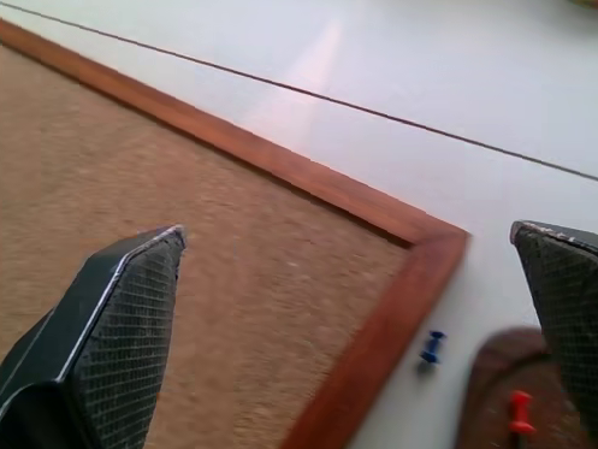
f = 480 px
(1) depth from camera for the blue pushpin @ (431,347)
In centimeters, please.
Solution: About 17.6 centimeters
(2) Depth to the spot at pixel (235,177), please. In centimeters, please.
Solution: About 23.9 centimeters
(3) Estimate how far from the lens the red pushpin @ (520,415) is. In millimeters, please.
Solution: About 153 millimeters
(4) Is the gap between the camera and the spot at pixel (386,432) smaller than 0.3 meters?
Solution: Yep
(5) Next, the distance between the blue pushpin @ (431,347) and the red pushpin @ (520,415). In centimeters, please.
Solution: About 3.6 centimeters
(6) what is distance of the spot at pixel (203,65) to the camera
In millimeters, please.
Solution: About 297 millimeters
